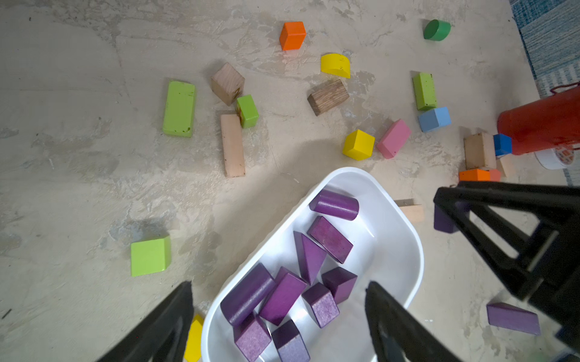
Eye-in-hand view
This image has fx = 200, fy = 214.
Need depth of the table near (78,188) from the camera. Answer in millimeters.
about 214 millimeters

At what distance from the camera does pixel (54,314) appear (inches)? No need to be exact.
about 8 inches

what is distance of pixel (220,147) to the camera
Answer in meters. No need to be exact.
about 0.26 meters

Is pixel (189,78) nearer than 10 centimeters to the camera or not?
nope

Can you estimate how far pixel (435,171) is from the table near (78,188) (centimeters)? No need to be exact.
about 50 centimeters

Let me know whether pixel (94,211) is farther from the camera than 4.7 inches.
yep

